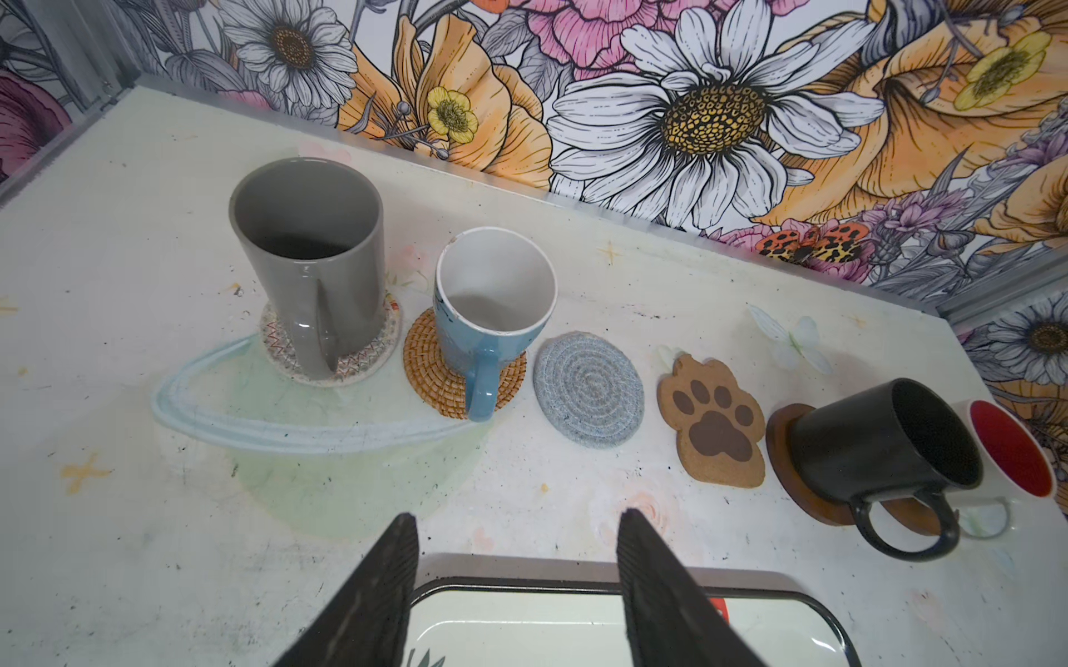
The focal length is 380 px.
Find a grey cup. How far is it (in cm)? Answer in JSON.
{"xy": [306, 204], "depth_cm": 25.0}
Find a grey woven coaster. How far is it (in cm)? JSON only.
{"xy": [587, 385], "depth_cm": 34.9}
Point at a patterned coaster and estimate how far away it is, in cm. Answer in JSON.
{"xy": [357, 364], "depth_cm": 29.8}
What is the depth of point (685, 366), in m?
0.39
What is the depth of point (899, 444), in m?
0.29
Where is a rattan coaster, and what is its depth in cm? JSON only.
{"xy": [439, 385], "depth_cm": 31.2}
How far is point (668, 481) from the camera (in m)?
0.33
